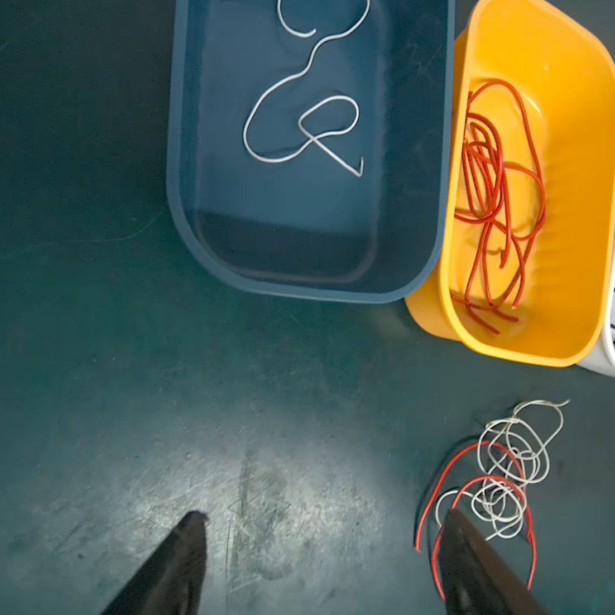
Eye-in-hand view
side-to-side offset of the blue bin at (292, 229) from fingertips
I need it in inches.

It comes to 0.8 inches left.

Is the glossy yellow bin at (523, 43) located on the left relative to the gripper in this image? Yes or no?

No.

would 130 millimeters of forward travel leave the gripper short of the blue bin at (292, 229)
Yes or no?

Yes.

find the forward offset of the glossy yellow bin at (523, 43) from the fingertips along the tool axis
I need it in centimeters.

29.8 centimeters forward.

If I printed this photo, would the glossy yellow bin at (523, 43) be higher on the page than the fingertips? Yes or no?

Yes.

